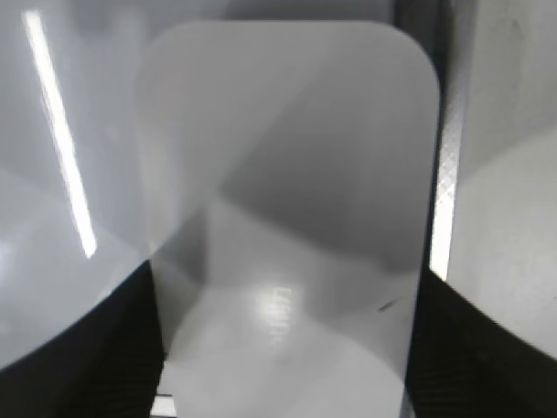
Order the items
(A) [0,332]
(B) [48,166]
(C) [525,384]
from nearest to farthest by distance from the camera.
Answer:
(C) [525,384], (B) [48,166], (A) [0,332]

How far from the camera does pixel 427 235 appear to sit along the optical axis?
0.129 metres

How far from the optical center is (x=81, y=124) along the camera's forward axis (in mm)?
123

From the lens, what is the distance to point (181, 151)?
0.095m

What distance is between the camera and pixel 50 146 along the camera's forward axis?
12.7cm

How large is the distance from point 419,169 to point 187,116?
0.161ft

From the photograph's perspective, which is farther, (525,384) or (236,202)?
(236,202)

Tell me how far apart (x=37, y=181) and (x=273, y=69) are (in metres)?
0.085

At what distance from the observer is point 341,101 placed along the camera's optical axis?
8.9cm

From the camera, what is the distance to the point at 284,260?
0.101 meters

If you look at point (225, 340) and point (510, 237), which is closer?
point (225, 340)

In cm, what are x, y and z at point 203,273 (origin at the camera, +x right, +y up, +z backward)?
(-1.7, -1.5, -10.4)

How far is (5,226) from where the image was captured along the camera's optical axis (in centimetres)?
14.3

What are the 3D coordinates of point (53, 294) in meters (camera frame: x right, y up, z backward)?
(-0.075, -0.028, -0.154)

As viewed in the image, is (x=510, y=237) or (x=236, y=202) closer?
(x=236, y=202)

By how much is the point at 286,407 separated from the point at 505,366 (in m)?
0.059

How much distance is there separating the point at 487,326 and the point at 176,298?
6.7cm

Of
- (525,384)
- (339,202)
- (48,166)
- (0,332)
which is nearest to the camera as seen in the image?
(525,384)

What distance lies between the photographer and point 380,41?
8.4 cm

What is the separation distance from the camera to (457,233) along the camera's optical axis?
0.440 feet

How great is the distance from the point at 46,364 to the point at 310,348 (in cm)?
5.6

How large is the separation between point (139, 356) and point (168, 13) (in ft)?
0.257

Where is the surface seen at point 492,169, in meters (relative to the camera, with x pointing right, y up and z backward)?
(0.059, 0.011, -0.124)
